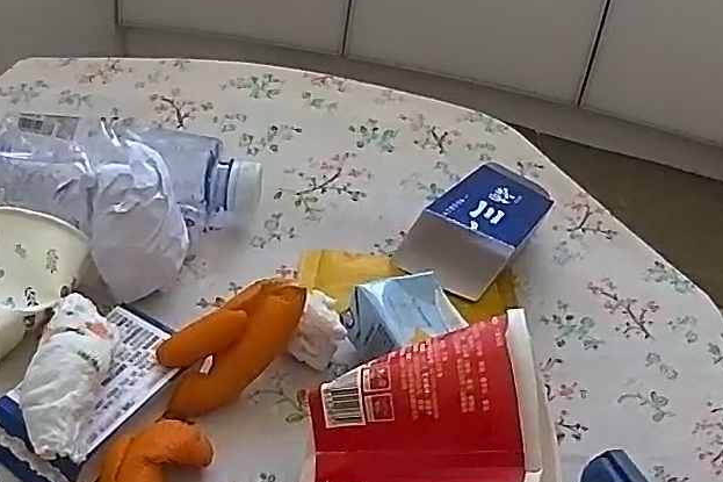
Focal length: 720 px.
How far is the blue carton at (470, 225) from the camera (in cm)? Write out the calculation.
Real size ≈ 5.6 cm
Opposite edges: (434, 199), (513, 256)
Apparent size = √((513 - 434)² + (256 - 199)²) = 97 px
Distance = focal length · real size / apparent size = 720 · 5.6 / 97 = 41.6 cm
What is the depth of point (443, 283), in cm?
40.4
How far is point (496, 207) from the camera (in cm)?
42.1
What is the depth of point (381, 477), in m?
0.273
